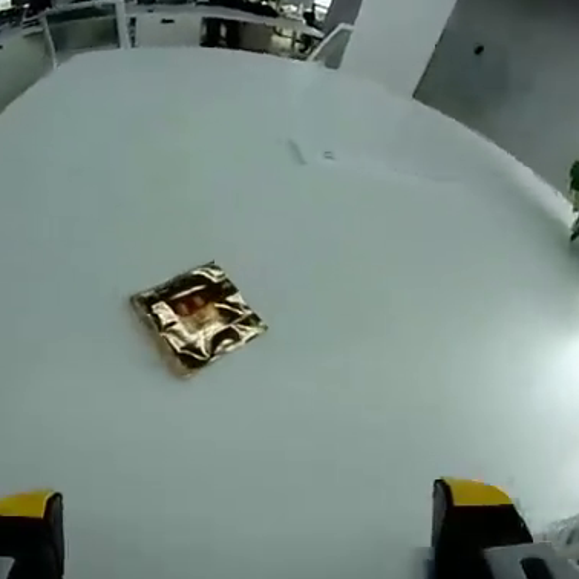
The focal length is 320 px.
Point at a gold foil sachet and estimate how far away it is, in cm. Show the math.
Location: (198, 319)
Endpoints: (156, 341), (236, 289)
Size in pixels = √((236 − 156)² + (341 − 289)²) = 95 px
Actual size ≈ 6.2 cm
Distance = focal length × actual size / size in pixels = 320 × 6.2 / 95 = 20.9 cm
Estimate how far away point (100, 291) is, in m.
0.20
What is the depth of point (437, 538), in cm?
6.6
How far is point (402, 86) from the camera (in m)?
1.83
